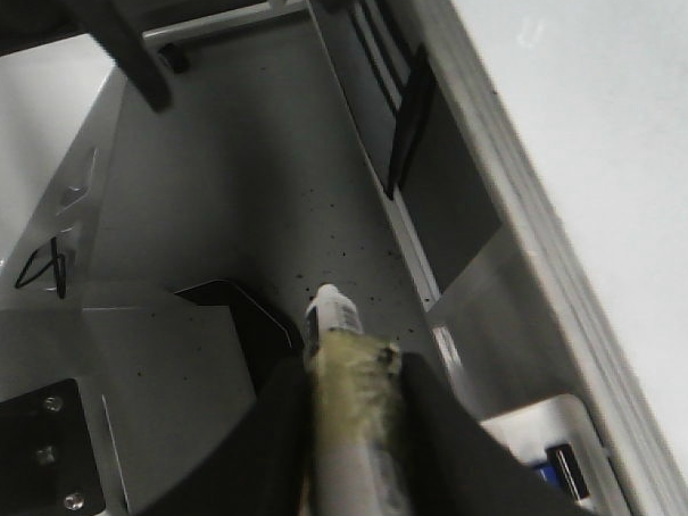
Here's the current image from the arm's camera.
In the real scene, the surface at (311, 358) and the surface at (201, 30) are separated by 48 inches, point to point.
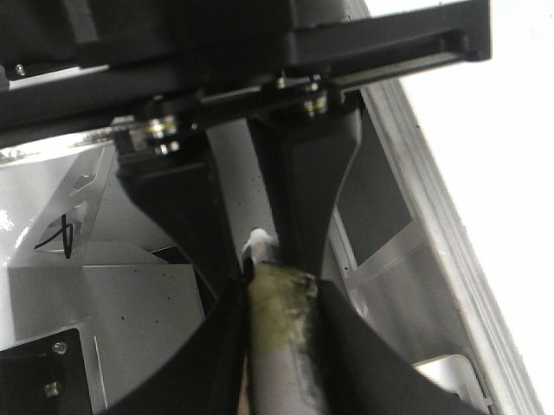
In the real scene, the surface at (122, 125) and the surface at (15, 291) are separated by 15 inches, point to point.
